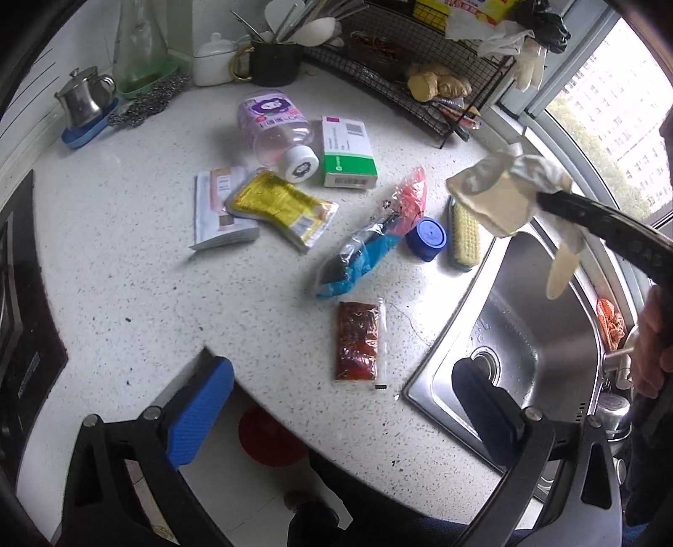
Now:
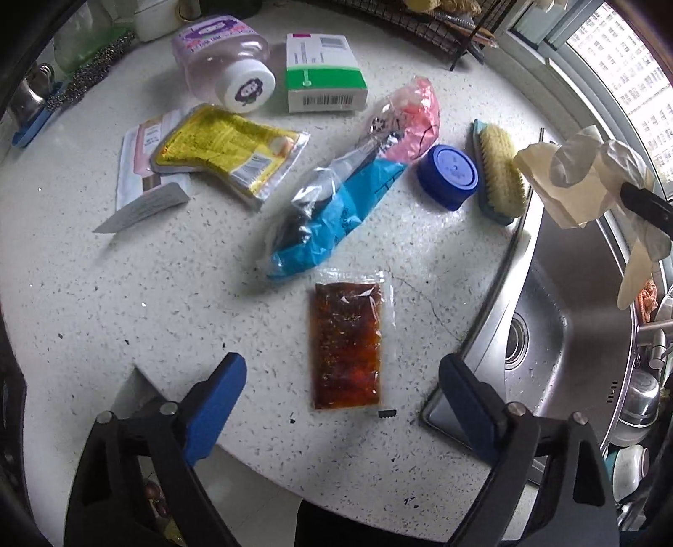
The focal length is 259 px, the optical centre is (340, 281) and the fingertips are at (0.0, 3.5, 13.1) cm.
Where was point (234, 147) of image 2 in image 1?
[289, 207]
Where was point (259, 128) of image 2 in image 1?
[306, 196]
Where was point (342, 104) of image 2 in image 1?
[359, 184]
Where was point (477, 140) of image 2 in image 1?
[451, 210]
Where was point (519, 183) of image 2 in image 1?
[476, 242]
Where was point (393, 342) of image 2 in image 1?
[385, 342]
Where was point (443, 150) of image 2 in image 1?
[424, 221]
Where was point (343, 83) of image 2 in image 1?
[361, 170]
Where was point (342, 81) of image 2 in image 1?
[361, 168]
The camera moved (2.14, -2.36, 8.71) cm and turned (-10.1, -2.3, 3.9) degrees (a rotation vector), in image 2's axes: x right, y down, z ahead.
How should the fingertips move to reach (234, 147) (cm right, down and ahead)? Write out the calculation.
Match in image 1: (289, 207)
Lens distortion: too large to triangulate
Depth by eye ≈ 13.7 cm
Right of the camera ≈ -6.7 cm
Down from the camera ≈ -8.5 cm
From the fingertips = (right, down, depth) − fingertips = (-6.7, -8.5, 13.7) − (0.0, 3.5, 13.1) = (-6.7, -12.0, 0.6) cm
Would the fingertips close on that exact spot? no
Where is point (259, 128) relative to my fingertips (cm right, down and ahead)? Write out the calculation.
Match in image 1: (306, 196)
Lens distortion: too large to triangulate
Depth by eye ≈ 14.0 cm
Right of the camera ≈ -5.2 cm
Down from the camera ≈ -10.0 cm
From the fingertips = (right, down, depth) − fingertips = (-5.2, -10.0, 14.0) − (0.0, 3.5, 13.1) = (-5.2, -13.5, 0.9) cm
Would the fingertips close on that exact spot? no
